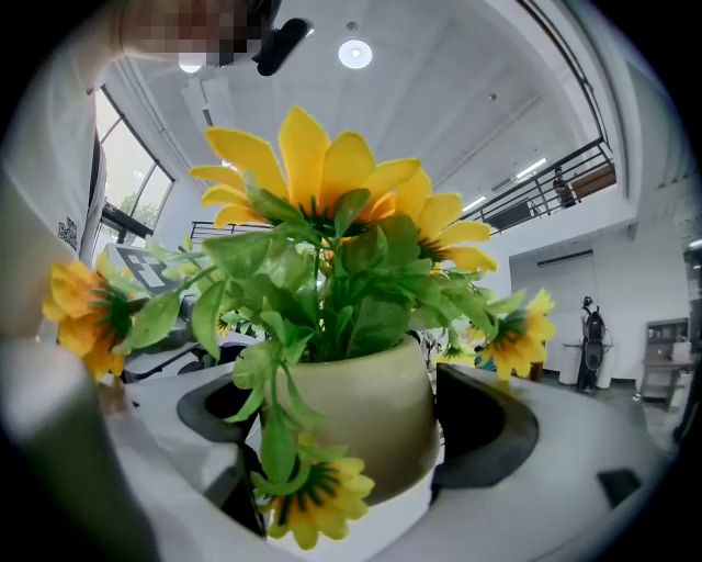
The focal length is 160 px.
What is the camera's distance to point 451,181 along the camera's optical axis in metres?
4.286

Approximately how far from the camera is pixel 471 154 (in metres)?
3.229

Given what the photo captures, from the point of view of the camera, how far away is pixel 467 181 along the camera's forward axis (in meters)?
4.092

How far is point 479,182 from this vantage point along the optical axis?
3970 millimetres

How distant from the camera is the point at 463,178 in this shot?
4038mm

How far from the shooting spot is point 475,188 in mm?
4218

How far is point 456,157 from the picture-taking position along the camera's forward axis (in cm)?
348.5

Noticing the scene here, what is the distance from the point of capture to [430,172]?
417.4 centimetres

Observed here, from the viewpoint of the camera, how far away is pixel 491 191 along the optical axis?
12.976 ft

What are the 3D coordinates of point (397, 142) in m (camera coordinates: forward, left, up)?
(3.443, -1.210, 3.545)

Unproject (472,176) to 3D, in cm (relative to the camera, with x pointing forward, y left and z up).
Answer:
(387.2, -370.1, 316.4)

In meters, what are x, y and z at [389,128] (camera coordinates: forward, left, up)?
(3.106, -0.949, 3.637)
